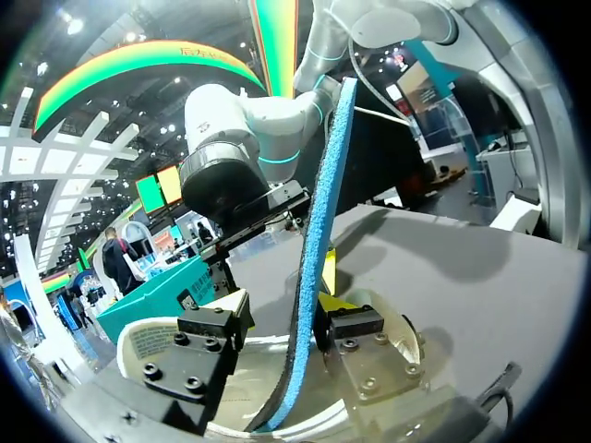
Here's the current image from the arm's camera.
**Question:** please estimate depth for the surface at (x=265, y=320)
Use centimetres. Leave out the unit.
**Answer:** 33

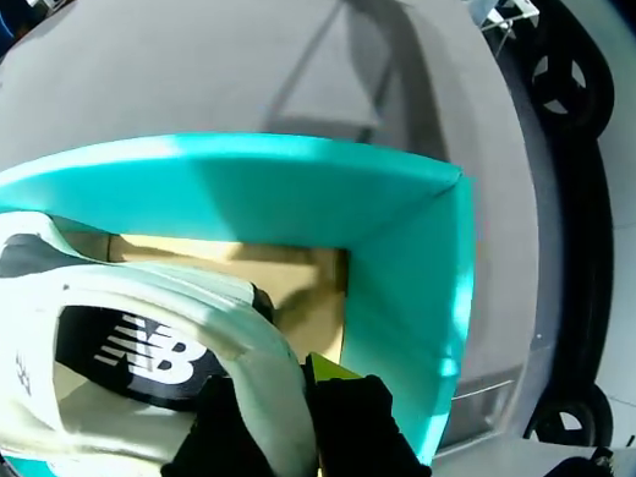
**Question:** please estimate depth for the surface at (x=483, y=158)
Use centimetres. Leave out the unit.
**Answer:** 25

